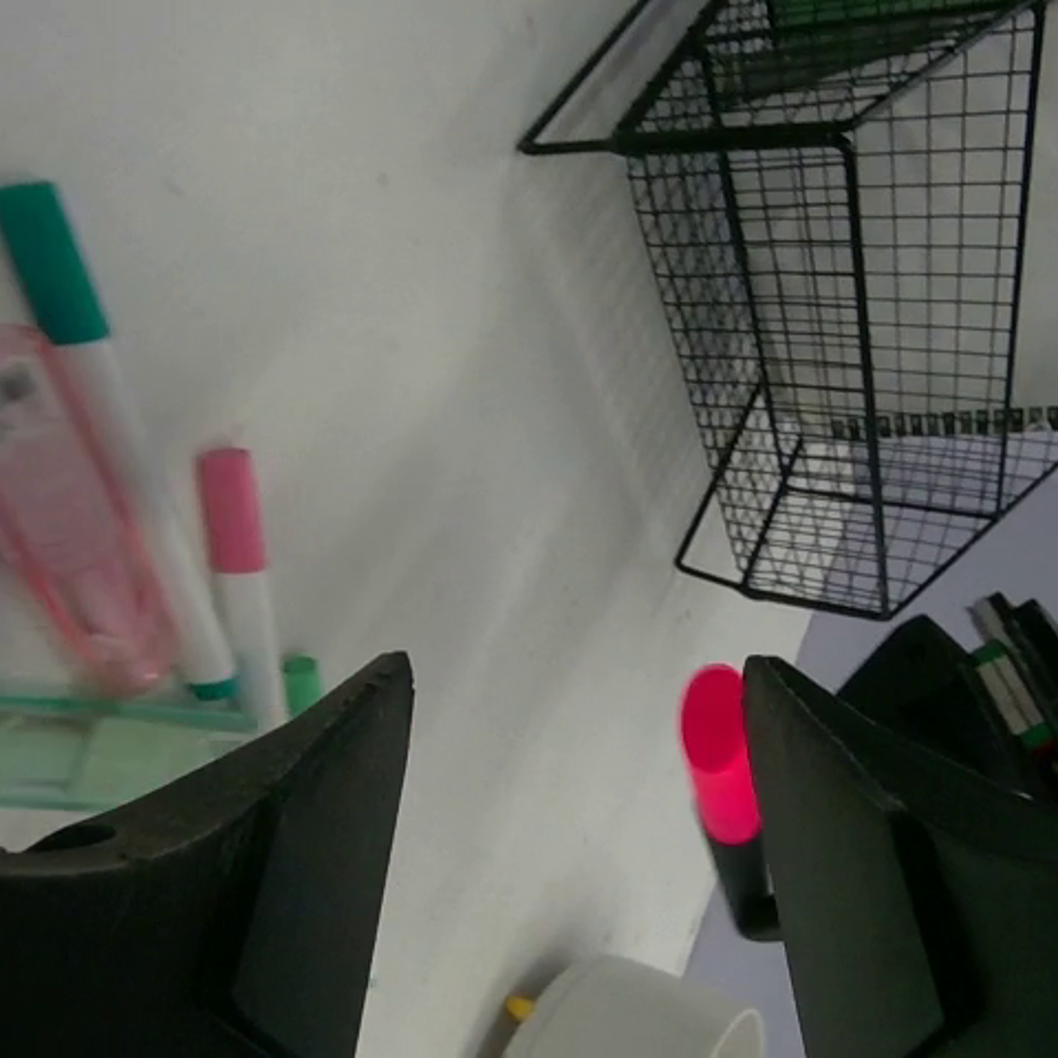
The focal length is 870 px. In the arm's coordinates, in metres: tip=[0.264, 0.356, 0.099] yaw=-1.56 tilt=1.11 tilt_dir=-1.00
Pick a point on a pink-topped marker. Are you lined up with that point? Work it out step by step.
Pink-topped marker: pixel (730, 761)
Going straight down, the gripper lands at: (161, 558)
Gap right in the image ≈ 0.035 m
Gap up in the image ≈ -0.033 m
Image right, in the arm's axes = (cos(yaw), sin(yaw)) = (cos(-1.56), sin(-1.56)) = (0.011, -1.000)
Image up, in the arm's axes = (-sin(yaw), cos(yaw)) = (1.000, 0.011)
Move = gap right × image right + gap up × image up = 0.035 × (0.011, -1.000) + (-0.033) × (1.000, 0.011) = (-0.033, -0.035) m
New position = tip + move = (0.264, 0.356) + (-0.033, -0.035) = (0.231, 0.321) m
Distance to move = √((-0.033)² + (-0.035)²) = 0.048 m
Lined up (within 0.02 m)? 0.048 ≥ 0.02, so no
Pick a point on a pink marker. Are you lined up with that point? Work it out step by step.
Pink marker: pixel (225, 468)
Going straight down, the gripper lands at: (161, 558)
Gap right in the image ≈ 0.021 m
Gap up in the image ≈ 0.017 m
Image right, in the arm's axes = (cos(yaw), sin(yaw)) = (cos(-1.56), sin(-1.56)) = (0.011, -1.000)
Image up, in the arm's axes = (-sin(yaw), cos(yaw)) = (1.000, 0.011)
Move = gap right × image right + gap up × image up = 0.021 × (0.011, -1.000) + 0.017 × (1.000, 0.011) = (0.017, -0.021) m
New position = tip + move = (0.264, 0.356) + (0.017, -0.021) = (0.281, 0.335) m
Distance to move = √(0.017² + (-0.021)²) = 0.027 m
Lined up (within 0.02 m)? 0.027 ≥ 0.02, so no
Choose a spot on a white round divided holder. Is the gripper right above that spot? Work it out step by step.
White round divided holder: pixel (611, 1008)
Going straight down, the gripper lands at: (161, 558)
Gap right in the image ≈ 0.133 m
Gap up in the image ≈ -0.243 m
Image right, in the arm's axes = (cos(yaw), sin(yaw)) = (cos(-1.56), sin(-1.56)) = (0.011, -1.000)
Image up, in the arm's axes = (-sin(yaw), cos(yaw)) = (1.000, 0.011)
Move = gap right × image right + gap up × image up = 0.133 × (0.011, -1.000) + (-0.243) × (1.000, 0.011) = (-0.242, -0.136) m
New position = tip + move = (0.264, 0.356) + (-0.242, -0.136) = (0.022, 0.220) m
Distance to move = √((-0.242)² + (-0.136)²) = 0.278 m
Lined up (within 0.02 m)? 0.278 ≥ 0.02, so no
